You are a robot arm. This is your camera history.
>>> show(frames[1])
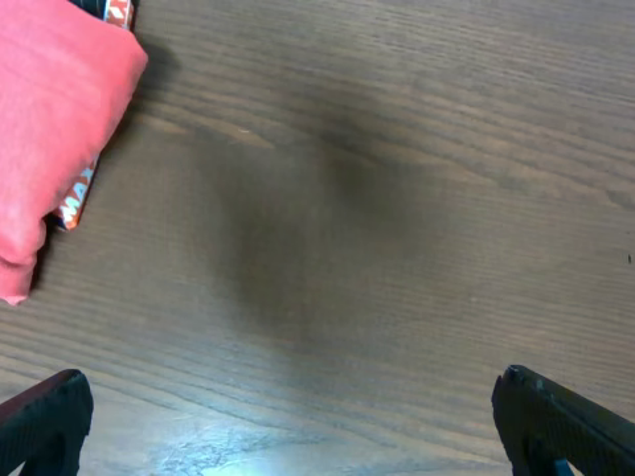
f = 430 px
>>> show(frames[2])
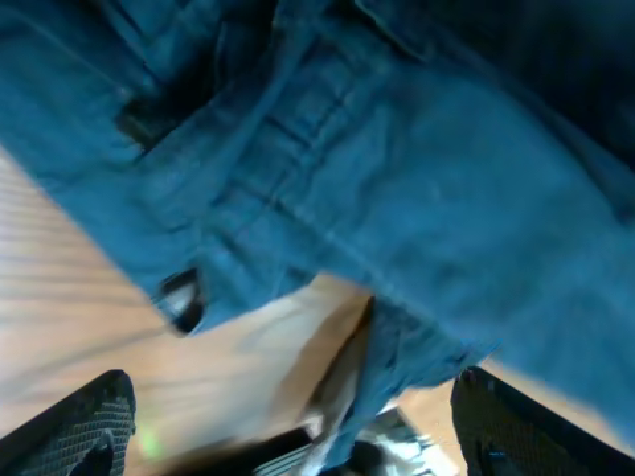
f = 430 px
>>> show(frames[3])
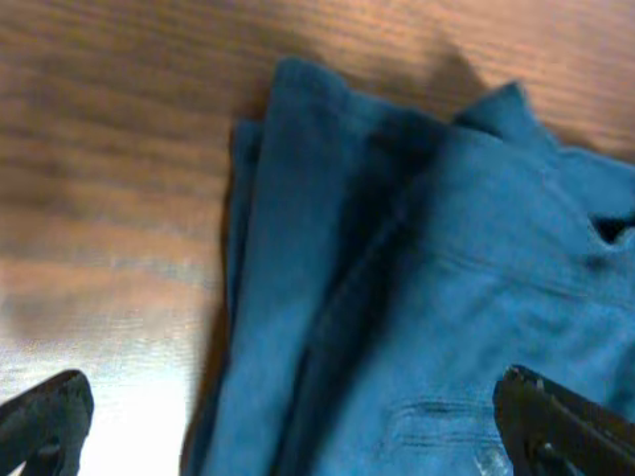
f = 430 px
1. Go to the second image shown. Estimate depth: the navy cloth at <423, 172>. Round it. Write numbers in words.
Fourteen centimetres
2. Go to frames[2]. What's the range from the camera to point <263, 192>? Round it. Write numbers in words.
Fourteen centimetres
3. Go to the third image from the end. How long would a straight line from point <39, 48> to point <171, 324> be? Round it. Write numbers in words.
Seventeen centimetres
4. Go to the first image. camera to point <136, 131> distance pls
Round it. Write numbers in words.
Thirty centimetres
